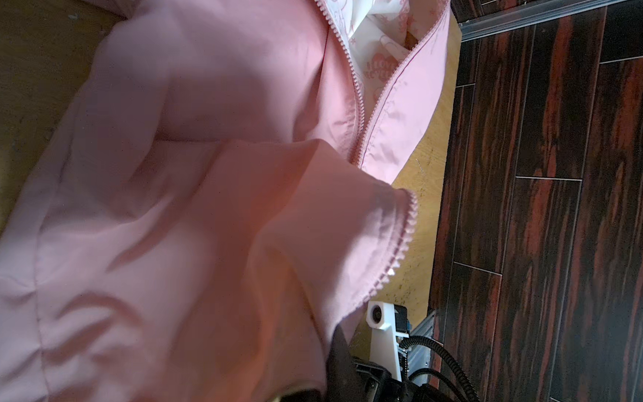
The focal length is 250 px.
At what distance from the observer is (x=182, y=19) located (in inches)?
5.58

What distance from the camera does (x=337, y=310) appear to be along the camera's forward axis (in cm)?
8.6

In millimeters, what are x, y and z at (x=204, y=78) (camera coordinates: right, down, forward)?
(-76, -75, 161)

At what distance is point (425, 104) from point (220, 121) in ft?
0.76

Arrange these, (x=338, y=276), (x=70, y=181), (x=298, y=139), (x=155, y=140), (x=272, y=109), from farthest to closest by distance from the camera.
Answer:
1. (x=298, y=139)
2. (x=272, y=109)
3. (x=155, y=140)
4. (x=70, y=181)
5. (x=338, y=276)

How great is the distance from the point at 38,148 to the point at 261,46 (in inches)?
5.62

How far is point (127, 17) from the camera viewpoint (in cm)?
13.7

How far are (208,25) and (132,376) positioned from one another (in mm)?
212

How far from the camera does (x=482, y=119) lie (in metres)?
0.65

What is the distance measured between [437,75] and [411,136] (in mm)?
66

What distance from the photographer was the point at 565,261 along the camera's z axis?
0.54 m

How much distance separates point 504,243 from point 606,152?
25.4cm

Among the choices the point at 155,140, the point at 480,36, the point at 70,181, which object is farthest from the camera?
the point at 480,36

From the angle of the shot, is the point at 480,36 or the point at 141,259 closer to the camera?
the point at 141,259

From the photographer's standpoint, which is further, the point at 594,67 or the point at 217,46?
the point at 594,67

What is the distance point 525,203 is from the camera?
1.917 feet

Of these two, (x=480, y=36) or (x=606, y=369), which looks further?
(x=480, y=36)

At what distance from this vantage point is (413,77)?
260mm

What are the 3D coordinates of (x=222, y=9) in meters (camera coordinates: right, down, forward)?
(-0.063, -0.114, 0.156)

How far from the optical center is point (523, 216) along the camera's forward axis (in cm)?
58.6

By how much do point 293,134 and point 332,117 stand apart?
0.05 meters

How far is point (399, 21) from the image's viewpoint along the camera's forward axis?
0.28m

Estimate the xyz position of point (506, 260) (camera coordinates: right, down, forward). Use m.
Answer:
(0.451, 0.135, 0.606)
